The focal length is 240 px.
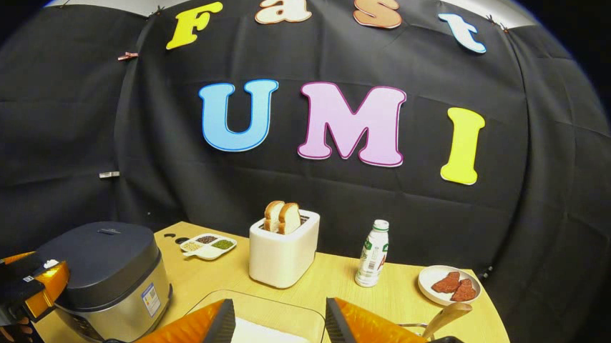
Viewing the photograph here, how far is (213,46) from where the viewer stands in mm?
793

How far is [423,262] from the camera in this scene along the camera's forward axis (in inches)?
28.24

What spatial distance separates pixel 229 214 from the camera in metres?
0.844

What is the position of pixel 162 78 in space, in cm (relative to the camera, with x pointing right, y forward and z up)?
(-61.0, 79.4, 50.0)

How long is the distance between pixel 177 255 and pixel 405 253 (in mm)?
775

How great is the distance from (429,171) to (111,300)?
0.884 meters

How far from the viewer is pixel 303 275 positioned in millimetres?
562

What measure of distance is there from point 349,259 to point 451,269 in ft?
1.107

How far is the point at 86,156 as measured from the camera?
2.294 feet

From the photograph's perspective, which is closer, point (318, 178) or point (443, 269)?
point (443, 269)

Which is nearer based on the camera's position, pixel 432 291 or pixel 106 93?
pixel 432 291

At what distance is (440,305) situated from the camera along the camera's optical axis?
40.1 cm

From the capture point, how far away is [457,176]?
2.249 feet

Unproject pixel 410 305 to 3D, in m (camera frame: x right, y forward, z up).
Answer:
(0.267, 0.420, -0.350)

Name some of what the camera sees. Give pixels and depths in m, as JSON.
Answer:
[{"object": "wooden spoon", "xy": [444, 317], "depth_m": 0.163}]

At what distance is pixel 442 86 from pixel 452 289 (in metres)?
0.746

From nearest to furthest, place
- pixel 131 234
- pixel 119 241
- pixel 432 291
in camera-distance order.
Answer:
pixel 119 241, pixel 131 234, pixel 432 291

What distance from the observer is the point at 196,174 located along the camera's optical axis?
2.725 ft
